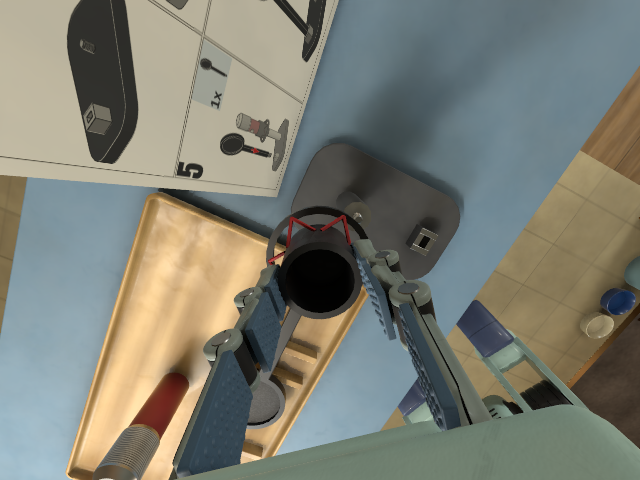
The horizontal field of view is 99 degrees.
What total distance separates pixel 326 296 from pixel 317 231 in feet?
0.15

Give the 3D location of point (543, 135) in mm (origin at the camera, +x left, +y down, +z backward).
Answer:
(-266, -124, -325)

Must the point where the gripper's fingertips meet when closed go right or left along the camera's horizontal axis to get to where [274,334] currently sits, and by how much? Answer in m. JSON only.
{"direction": "left", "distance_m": 0.023}

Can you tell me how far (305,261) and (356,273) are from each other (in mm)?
52

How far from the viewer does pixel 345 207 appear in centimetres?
24.8

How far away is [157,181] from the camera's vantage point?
20.3cm

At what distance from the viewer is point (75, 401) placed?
43.1cm

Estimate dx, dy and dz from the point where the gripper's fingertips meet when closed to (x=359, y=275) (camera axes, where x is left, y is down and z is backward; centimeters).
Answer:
(-2.4, -0.4, 0.1)

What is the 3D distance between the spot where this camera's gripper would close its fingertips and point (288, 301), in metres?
0.02

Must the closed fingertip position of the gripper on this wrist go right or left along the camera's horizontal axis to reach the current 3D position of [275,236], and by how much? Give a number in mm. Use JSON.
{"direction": "left", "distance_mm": 33}

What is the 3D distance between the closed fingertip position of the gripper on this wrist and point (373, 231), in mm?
186

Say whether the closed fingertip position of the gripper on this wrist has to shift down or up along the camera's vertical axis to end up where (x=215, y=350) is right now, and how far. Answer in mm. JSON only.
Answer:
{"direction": "down", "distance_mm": 17}

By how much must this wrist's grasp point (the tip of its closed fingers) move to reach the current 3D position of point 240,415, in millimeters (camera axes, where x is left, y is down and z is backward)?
(28, 36, 72)

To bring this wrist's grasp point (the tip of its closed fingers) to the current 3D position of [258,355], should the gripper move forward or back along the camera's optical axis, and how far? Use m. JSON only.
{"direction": "back", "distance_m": 0.048}

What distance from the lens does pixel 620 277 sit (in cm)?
133.2

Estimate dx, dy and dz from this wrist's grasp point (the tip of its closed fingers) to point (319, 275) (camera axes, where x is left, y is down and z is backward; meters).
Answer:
(0.000, 0.001, -0.042)

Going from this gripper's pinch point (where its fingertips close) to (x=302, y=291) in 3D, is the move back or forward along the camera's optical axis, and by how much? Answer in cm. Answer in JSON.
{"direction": "forward", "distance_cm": 2.6}

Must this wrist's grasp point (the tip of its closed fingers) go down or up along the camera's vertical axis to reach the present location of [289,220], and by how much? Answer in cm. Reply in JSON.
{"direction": "up", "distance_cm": 4.0}

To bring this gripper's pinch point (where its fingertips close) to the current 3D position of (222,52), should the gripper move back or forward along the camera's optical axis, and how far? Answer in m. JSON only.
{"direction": "forward", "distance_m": 0.034}

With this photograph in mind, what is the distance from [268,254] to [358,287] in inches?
2.91
